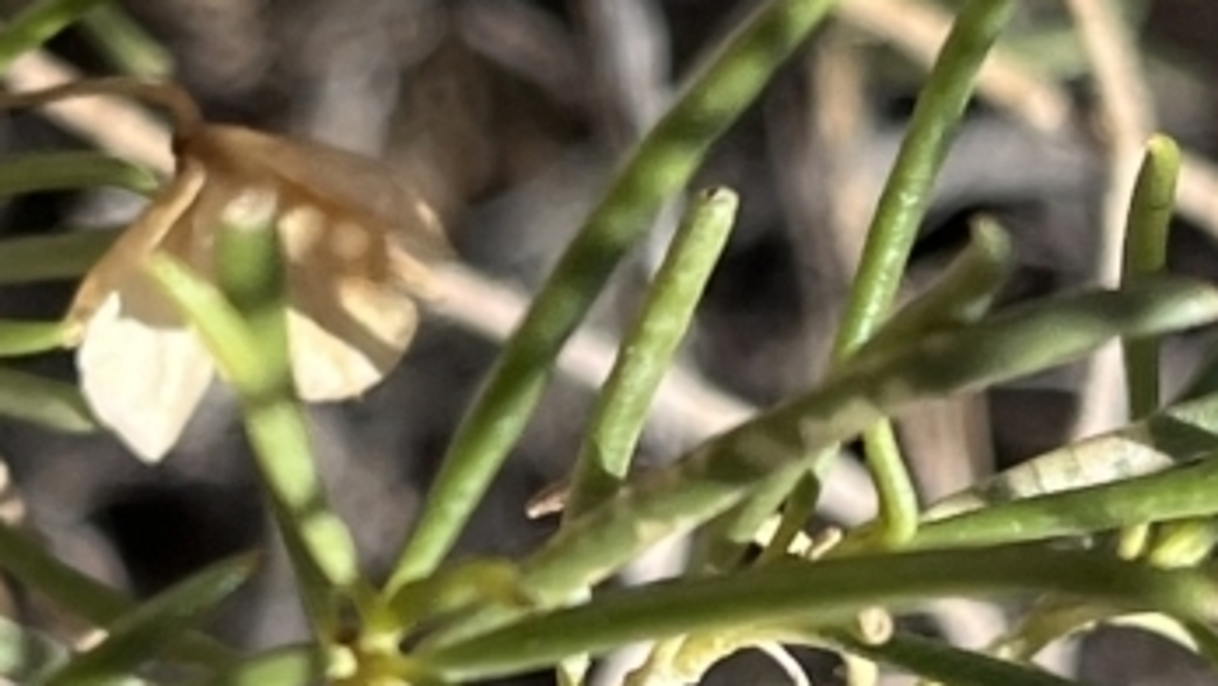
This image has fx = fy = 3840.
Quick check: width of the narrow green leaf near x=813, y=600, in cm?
0.2

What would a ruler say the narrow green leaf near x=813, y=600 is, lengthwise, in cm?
2.5

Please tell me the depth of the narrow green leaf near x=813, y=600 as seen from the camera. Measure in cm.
11.9

